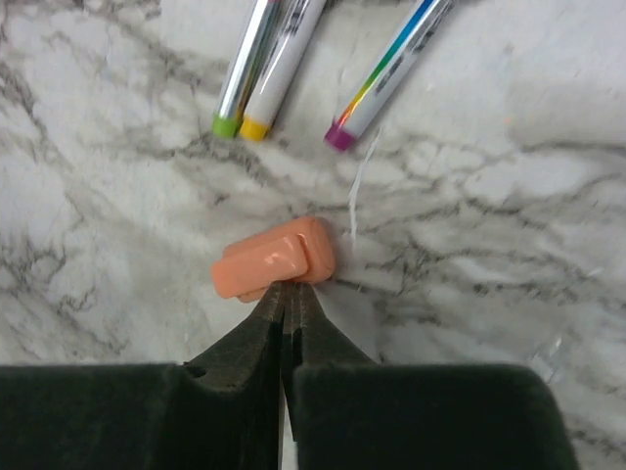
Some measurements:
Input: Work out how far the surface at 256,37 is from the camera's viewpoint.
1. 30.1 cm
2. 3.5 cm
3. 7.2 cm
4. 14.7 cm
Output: 4. 14.7 cm
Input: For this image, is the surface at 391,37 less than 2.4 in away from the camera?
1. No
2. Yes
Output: 1. No
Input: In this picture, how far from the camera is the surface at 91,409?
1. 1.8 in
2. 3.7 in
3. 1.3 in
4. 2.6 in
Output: 3. 1.3 in
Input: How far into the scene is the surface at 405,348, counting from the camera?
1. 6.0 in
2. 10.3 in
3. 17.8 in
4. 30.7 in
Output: 1. 6.0 in
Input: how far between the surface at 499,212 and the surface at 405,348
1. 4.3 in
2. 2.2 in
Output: 2. 2.2 in
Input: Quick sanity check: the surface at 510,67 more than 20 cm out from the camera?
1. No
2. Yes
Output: 1. No
